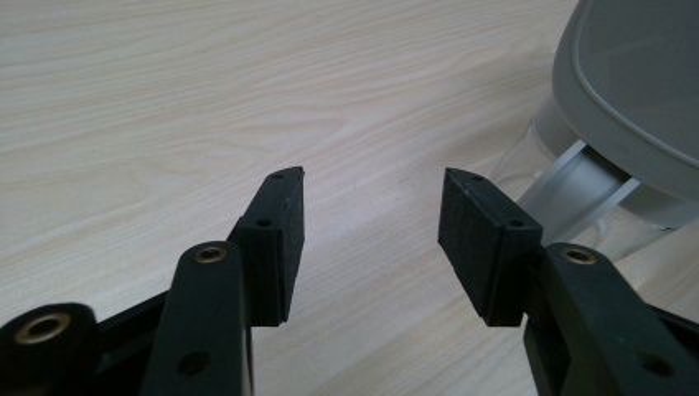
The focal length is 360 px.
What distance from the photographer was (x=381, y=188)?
0.688 feet

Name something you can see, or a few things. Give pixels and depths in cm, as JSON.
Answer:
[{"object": "grey lid", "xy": [635, 81], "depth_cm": 10.2}]

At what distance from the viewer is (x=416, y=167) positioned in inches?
8.78

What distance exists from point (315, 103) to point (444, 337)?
0.165 m

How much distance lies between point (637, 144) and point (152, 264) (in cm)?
19.5

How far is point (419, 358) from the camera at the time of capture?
159 millimetres

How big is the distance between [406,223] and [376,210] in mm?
18

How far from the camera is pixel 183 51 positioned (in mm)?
255

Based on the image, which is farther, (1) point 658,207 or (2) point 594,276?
(1) point 658,207

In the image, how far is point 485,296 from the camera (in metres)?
0.085

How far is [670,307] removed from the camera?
7.48 inches

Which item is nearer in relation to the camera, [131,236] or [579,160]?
[579,160]

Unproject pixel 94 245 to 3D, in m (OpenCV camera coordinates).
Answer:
(-0.119, 0.022, 0.166)

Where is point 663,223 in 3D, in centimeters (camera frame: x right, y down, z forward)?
(12.1, 1.0, 13.5)

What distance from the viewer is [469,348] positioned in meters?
0.165

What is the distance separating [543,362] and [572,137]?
0.098 metres

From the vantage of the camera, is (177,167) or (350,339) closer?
(350,339)

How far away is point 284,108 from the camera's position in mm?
236
